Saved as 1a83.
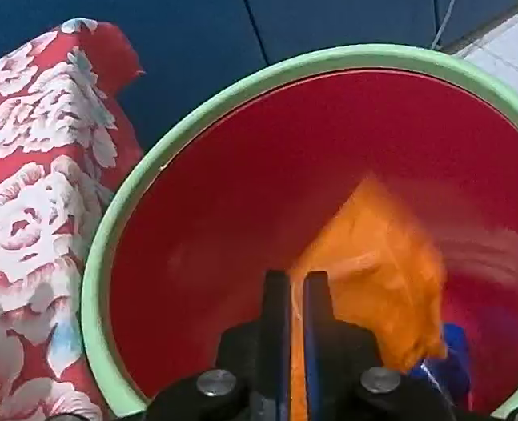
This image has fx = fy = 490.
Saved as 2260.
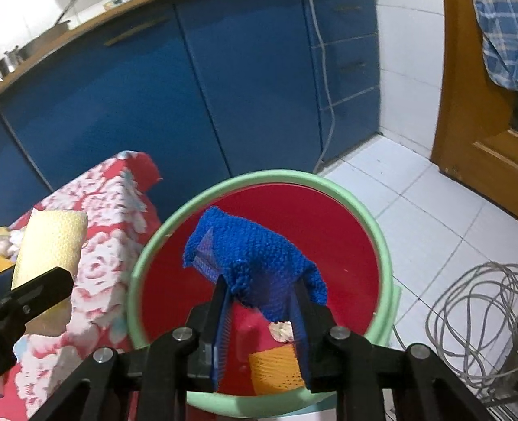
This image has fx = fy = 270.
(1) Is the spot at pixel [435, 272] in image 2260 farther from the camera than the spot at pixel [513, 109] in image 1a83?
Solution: yes
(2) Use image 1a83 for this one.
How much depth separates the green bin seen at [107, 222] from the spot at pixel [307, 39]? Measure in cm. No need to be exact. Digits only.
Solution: 54
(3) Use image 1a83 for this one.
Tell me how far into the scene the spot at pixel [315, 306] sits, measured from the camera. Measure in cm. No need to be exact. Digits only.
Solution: 11
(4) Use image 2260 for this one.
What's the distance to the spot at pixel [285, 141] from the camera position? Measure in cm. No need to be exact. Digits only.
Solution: 87
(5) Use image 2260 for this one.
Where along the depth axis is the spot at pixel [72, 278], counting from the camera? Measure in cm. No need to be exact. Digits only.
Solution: 13
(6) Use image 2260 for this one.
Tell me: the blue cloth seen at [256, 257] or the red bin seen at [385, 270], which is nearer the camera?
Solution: blue cloth
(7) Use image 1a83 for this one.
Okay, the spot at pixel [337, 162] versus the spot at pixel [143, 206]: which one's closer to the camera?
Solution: spot at pixel [143, 206]
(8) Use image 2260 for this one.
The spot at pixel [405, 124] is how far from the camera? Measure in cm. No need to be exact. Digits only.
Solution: 102
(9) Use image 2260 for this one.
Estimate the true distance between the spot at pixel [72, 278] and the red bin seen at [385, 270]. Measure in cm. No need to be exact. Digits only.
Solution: 23
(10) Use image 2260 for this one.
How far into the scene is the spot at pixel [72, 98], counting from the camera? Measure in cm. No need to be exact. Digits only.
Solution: 45
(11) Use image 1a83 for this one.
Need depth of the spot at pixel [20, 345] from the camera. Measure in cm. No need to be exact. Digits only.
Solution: 21
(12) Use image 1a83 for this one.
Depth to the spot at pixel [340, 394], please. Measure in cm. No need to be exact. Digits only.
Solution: 8
